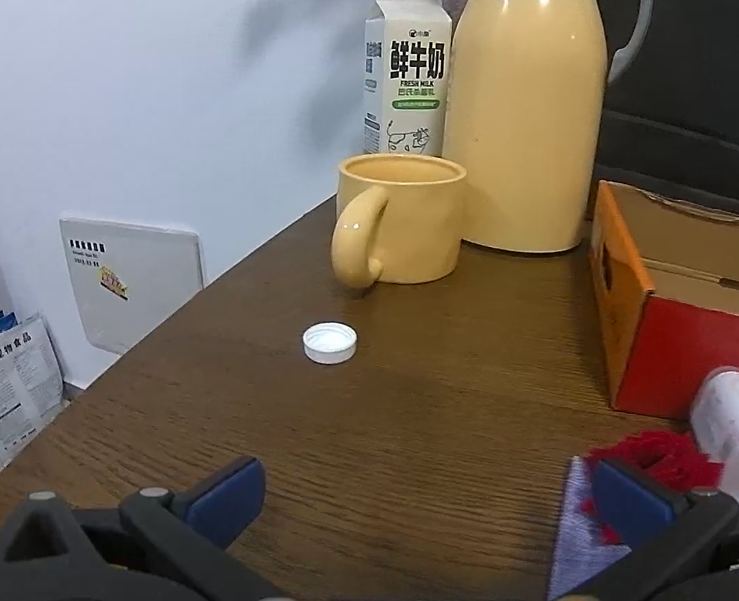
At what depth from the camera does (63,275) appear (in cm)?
111.2

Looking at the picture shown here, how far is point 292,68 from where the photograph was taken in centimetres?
70.6

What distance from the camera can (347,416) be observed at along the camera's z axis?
24.9 cm

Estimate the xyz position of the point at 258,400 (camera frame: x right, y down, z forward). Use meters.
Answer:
(-0.058, 0.051, 0.259)

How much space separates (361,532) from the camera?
0.614 feet

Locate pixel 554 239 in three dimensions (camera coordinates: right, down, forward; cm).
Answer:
(15.9, -5.5, 42.3)

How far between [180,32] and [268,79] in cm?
19.9

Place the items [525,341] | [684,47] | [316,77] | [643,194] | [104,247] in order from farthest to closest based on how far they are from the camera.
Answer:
1. [104,247]
2. [316,77]
3. [684,47]
4. [643,194]
5. [525,341]

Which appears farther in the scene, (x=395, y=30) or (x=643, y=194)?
(x=395, y=30)

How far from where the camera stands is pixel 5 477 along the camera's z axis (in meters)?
0.199

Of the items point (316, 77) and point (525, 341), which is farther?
point (316, 77)

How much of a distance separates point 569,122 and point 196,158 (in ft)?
2.137

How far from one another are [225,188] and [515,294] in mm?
620

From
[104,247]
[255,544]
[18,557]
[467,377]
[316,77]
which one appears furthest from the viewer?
[104,247]

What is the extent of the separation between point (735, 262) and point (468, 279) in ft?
0.852

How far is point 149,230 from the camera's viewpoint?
92.8 centimetres

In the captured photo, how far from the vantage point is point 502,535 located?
0.601 ft

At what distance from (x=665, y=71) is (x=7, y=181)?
1.391 meters

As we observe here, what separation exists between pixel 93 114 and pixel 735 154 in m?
1.062

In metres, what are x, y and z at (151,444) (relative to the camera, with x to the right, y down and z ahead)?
(-0.107, 0.067, 0.227)

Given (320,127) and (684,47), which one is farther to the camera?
(320,127)

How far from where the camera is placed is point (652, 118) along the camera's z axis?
474 millimetres

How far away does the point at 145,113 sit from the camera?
831 millimetres
